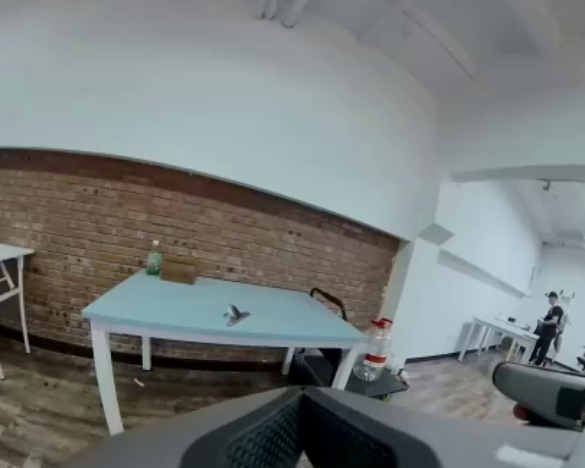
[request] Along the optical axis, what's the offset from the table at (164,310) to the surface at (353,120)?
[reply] approx. 0.86 m
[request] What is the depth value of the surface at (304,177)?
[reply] approx. 1.48 m
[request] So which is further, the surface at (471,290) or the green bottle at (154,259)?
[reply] the surface at (471,290)
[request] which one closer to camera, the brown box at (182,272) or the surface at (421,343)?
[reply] the brown box at (182,272)
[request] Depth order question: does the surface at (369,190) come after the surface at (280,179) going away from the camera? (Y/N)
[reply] Y
